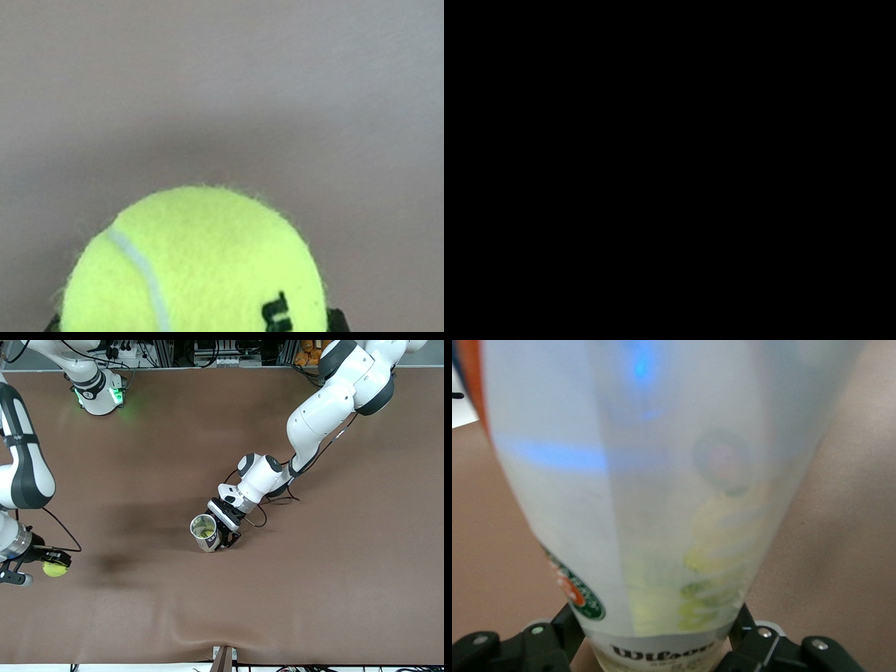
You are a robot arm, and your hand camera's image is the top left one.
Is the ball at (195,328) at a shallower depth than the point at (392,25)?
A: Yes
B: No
A
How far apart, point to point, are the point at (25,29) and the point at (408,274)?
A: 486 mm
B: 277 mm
B
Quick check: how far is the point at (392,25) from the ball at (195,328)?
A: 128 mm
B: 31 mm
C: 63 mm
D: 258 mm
D
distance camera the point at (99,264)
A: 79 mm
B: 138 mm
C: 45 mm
B
